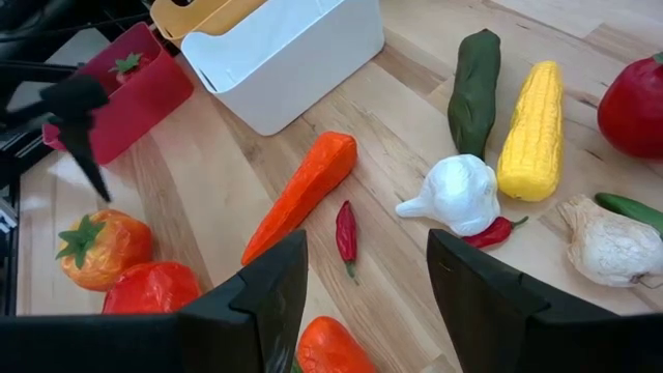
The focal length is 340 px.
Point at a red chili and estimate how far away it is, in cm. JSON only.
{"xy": [346, 224], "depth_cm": 27.7}
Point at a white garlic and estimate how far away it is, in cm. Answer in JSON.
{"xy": [615, 249], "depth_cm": 18.4}
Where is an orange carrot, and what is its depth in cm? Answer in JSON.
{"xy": [325, 167], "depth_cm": 29.1}
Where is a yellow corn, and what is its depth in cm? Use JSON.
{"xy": [532, 151], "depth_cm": 22.7}
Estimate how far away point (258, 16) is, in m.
0.404
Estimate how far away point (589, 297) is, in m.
0.206
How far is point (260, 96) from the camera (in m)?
0.322
